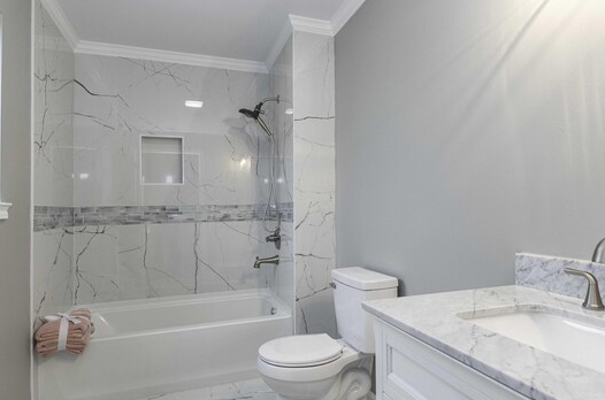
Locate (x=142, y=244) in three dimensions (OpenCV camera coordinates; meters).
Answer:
(-1.36, 0.38, 2.97)

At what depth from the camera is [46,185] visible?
2243mm

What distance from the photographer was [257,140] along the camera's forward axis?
3.31 metres

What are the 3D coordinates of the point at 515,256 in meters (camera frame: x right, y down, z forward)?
(0.72, 0.19, 1.14)

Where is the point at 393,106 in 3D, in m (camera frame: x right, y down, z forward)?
(0.49, -0.50, 1.86)

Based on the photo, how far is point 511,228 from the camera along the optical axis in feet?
3.84

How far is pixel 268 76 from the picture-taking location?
3318mm

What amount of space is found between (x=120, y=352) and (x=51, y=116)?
1.59 metres

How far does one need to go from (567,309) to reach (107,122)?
10.5ft

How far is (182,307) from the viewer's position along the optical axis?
116 inches

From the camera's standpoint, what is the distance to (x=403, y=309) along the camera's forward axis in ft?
3.03

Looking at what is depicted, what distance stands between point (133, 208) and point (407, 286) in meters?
2.33

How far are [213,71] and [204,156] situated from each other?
777 millimetres

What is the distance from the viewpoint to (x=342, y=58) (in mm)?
2468

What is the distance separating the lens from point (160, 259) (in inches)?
118

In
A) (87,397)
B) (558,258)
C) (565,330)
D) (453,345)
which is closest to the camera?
(453,345)

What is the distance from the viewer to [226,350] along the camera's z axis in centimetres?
239

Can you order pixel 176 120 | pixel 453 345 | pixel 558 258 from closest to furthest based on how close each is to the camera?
pixel 453 345, pixel 558 258, pixel 176 120

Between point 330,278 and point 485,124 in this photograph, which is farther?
point 330,278

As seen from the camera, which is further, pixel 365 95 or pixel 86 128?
pixel 86 128

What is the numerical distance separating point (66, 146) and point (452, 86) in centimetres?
269

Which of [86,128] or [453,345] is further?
[86,128]

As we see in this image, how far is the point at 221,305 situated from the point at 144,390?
3.05ft
